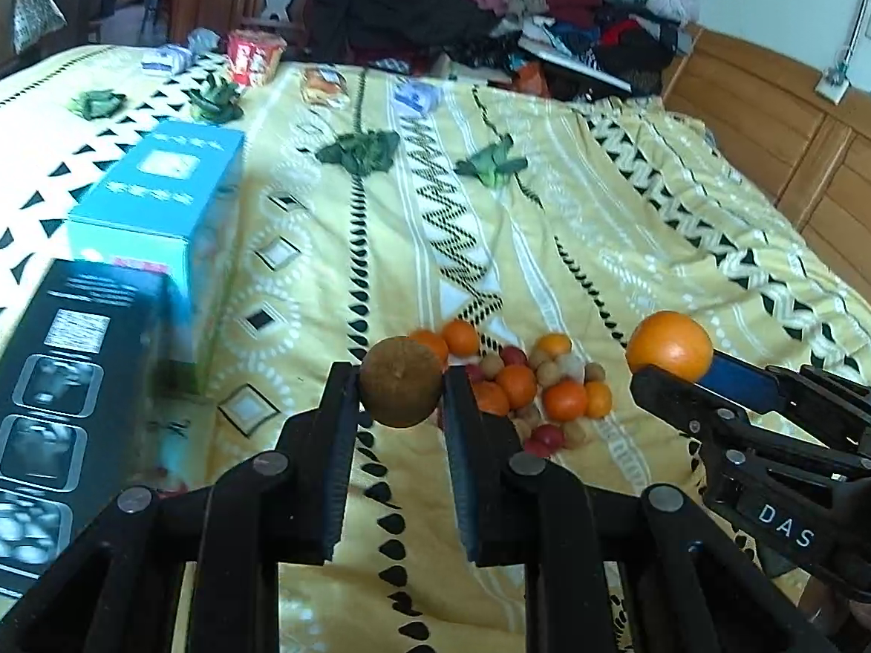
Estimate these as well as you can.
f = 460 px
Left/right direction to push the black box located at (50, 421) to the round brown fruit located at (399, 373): right.
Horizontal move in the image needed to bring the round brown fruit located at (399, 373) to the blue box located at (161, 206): left.
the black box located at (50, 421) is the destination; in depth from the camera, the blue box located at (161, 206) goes closer
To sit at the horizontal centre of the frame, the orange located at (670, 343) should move left.
